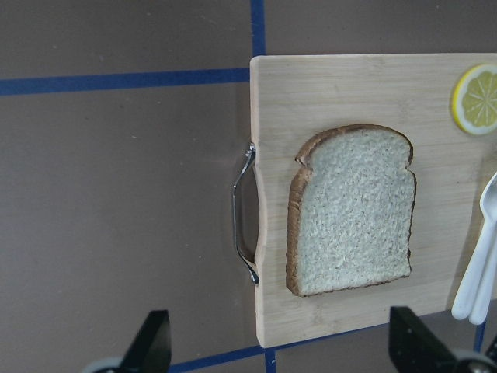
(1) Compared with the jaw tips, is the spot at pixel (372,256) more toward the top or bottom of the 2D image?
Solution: top
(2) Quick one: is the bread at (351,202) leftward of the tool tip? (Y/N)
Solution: N
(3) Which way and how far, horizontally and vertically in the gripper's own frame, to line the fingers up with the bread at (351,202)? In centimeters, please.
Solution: right by 6.7 centimeters, then up by 3.1 centimeters
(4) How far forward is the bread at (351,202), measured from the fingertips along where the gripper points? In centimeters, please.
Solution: 12.7 centimeters
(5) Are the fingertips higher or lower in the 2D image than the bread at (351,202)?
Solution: lower
